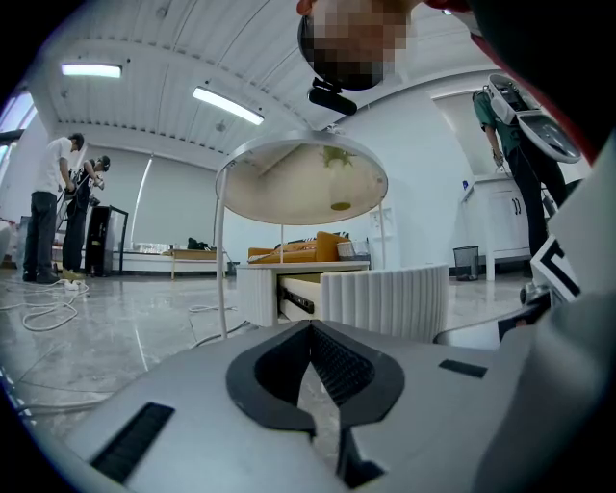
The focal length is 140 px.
what depth is point x=238, y=238 at
(Unit: metres) -> 3.07 meters
What's the camera's distance to point x=432, y=156 in metres? -> 1.26 meters
Compare the depth of point x=392, y=175 and point x=211, y=142. Which is farther? -> point x=211, y=142
